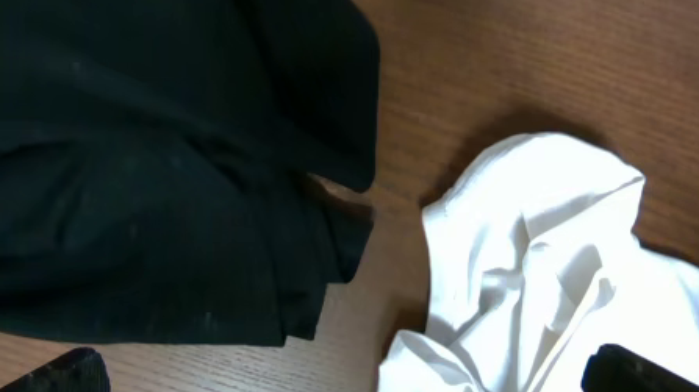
Operator: Left or right: which way does the white cloth at (x=551, y=288) travel to reach the black garment at (x=113, y=63) in this shot?
Robot: left
Operator: Is 28 centimeters of forward travel too little to carry the fingertips to the point where they line up with the black garment at (x=113, y=63)?
Robot: no
Operator: With respect to the image's vertical axis, is the white cloth at (x=551, y=288) displaced down or up from the black garment at (x=113, y=63)?
Robot: down
